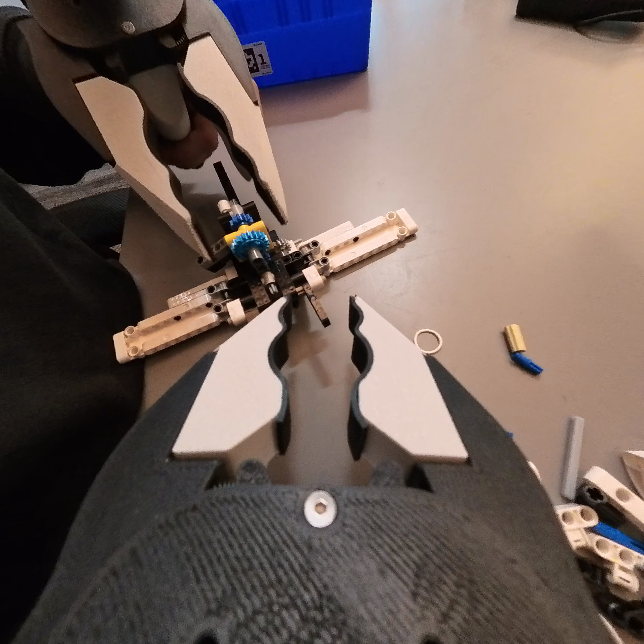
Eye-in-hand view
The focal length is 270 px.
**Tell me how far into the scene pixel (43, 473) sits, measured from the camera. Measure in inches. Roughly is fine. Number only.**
5

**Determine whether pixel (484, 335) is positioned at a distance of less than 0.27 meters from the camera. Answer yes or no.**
yes

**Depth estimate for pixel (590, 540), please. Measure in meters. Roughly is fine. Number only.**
0.12

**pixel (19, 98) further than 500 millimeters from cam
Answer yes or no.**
no

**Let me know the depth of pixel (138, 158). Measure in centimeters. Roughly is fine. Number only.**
14

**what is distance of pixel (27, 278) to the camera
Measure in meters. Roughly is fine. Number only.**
0.15

